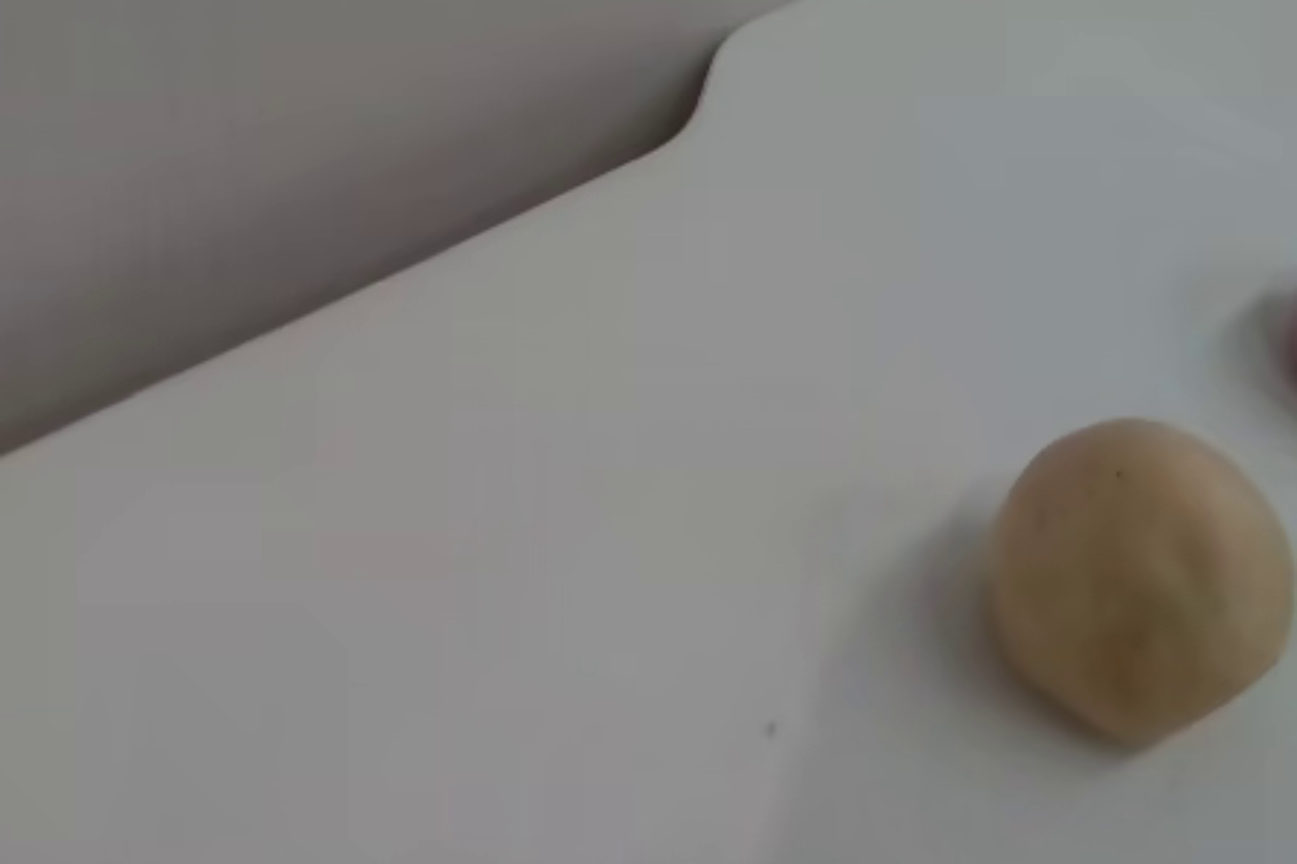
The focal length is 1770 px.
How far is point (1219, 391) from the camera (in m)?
0.44
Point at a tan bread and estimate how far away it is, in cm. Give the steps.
Position in the image: (1141, 562)
Edges: (1025, 469), (1245, 689)
Apparent size = sqrt((1245 - 1025)**2 + (689 - 469)**2) = 311 px
Real size ~ 6.1 cm
Depth = focal length * real size / apparent size = 1770 * 6.1 / 311 = 34.7 cm
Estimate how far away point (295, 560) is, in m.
0.35
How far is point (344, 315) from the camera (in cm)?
39.3
